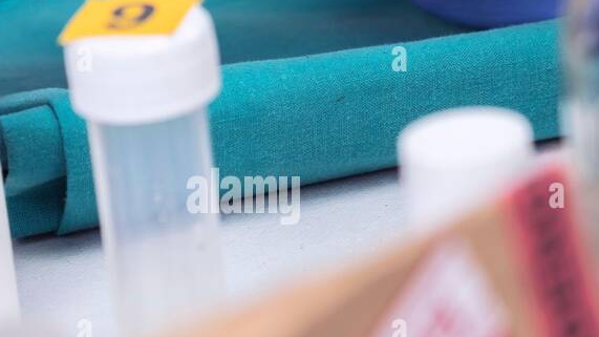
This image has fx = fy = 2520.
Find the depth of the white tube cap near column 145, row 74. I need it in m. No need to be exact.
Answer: Around 0.59 m
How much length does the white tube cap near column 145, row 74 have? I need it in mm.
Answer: Around 36 mm
